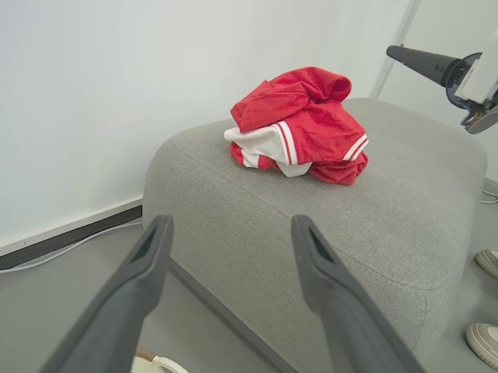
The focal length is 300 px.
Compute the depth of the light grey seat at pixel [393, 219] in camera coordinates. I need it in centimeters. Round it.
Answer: Around 40 centimeters
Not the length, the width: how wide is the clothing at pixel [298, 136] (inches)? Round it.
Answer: Around 8 inches
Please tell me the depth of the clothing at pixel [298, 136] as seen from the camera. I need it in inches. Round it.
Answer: Around 16 inches
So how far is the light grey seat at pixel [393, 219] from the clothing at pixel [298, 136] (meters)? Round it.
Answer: Around 0.17 meters
